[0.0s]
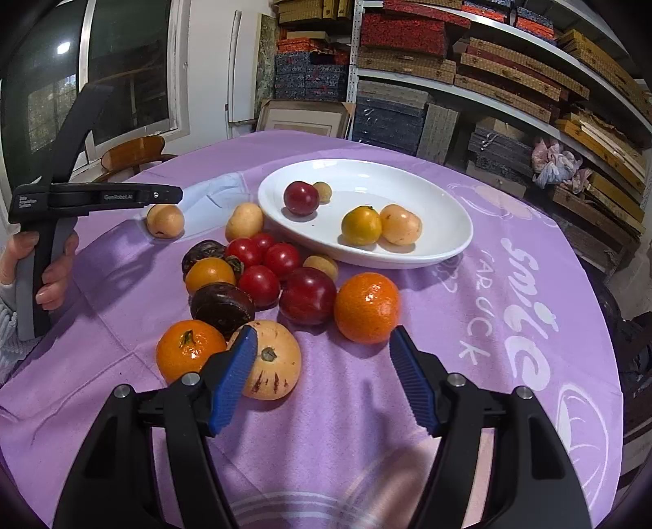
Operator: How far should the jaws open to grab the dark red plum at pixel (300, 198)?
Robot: Close to 0.039 metres.
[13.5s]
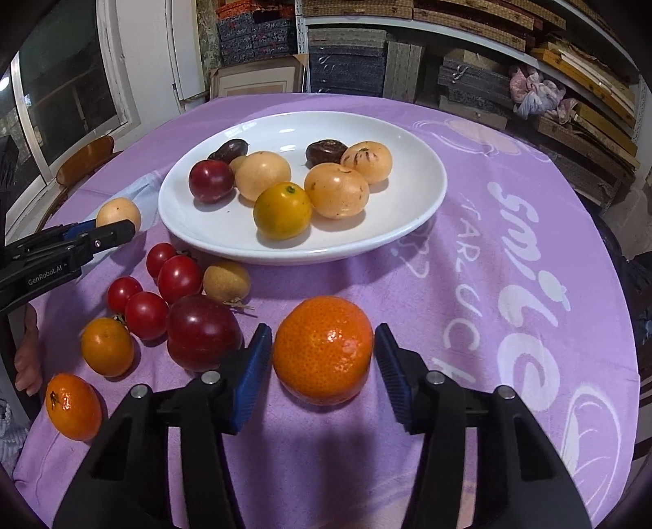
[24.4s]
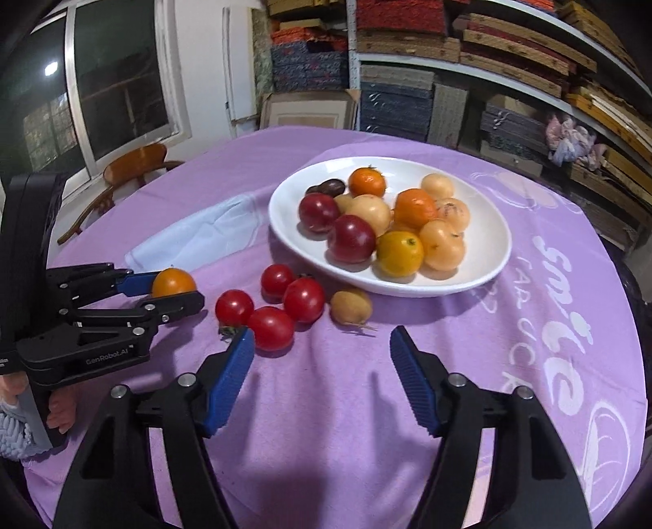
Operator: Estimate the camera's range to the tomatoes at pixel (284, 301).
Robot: The camera is 0.175 metres from the tomatoes at pixel (284, 301).
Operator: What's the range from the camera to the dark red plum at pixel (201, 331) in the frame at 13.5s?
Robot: Depth: 0.105 metres.
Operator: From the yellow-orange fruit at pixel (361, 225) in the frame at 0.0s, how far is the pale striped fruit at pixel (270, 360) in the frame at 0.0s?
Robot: Close to 0.143 metres.
